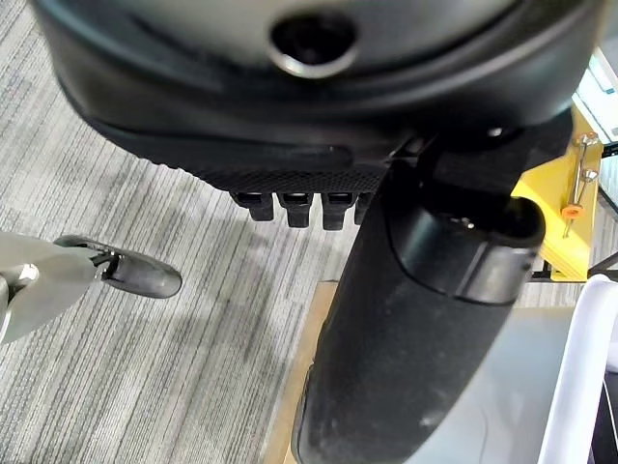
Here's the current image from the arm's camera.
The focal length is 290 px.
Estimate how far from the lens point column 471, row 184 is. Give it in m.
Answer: About 0.061 meters from the camera.
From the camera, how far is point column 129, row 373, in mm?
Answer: 498 millimeters.
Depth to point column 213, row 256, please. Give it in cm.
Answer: Somewhere near 55.9 centimeters.
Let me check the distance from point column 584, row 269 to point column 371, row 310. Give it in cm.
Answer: 105.9 centimeters or so.
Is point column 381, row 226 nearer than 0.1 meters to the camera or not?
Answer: Yes.
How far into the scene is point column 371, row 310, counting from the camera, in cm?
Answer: Point column 371, row 310 sits about 7.1 centimeters away.
